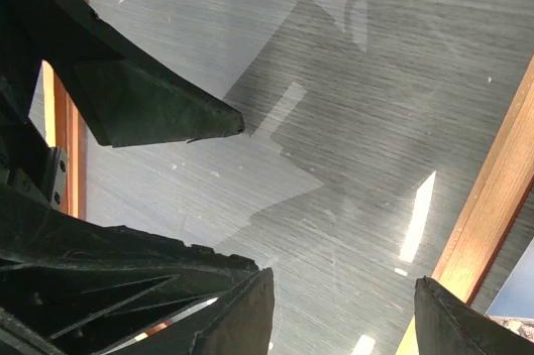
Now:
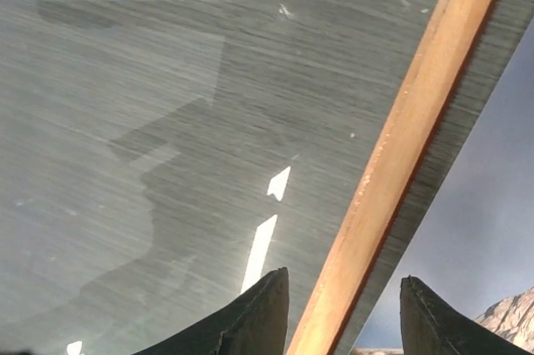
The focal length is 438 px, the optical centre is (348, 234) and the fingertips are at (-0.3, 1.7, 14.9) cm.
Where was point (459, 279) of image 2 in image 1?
out of view
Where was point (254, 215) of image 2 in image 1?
[381, 172]
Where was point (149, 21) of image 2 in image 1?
out of view
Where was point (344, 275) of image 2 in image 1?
[478, 238]
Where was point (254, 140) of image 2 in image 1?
[381, 93]
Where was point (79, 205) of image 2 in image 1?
[220, 167]
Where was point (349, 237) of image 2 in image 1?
[484, 195]
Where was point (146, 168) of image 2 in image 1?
[273, 128]
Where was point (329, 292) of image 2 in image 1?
[460, 255]
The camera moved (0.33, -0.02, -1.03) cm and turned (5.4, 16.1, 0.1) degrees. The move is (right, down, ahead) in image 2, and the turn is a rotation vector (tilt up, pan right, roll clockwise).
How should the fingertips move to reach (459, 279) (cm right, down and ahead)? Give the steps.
Match in image 1: out of view, so can't triangulate
Depth ≈ 18.8 cm
Right of the camera = (x - centre x) * depth / focal length = (459 - 348) * 18.8 / 438 = 4.8 cm
Down from the camera = (y - centre y) * depth / focal length = (279 - 234) * 18.8 / 438 = 1.9 cm
Offset = (right, down, depth) - fingertips = (4.8, 1.9, 18.8) - (-0.3, 1.7, 14.9) = (5.1, 0.2, 3.9) cm
Between the fingers? no
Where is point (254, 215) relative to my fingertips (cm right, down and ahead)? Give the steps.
Match in image 1: (381, 172)
Lens distortion: small
With the camera's turn undone = (381, 172) rotated by (-5.4, -16.1, -0.1) degrees = (257, 213)
Parallax in x = 257 - 254 = 3 px, too small to triangulate
Depth ≈ 21.5 cm
Right of the camera = (x - centre x) * depth / focal length = (254 - 348) * 21.5 / 438 = -4.6 cm
Down from the camera = (y - centre y) * depth / focal length = (215 - 234) * 21.5 / 438 = -0.9 cm
Offset = (right, down, depth) - fingertips = (-4.6, -0.9, 21.5) - (-0.3, 1.7, 14.9) = (-4.3, -2.6, 6.6) cm
Between the fingers? no
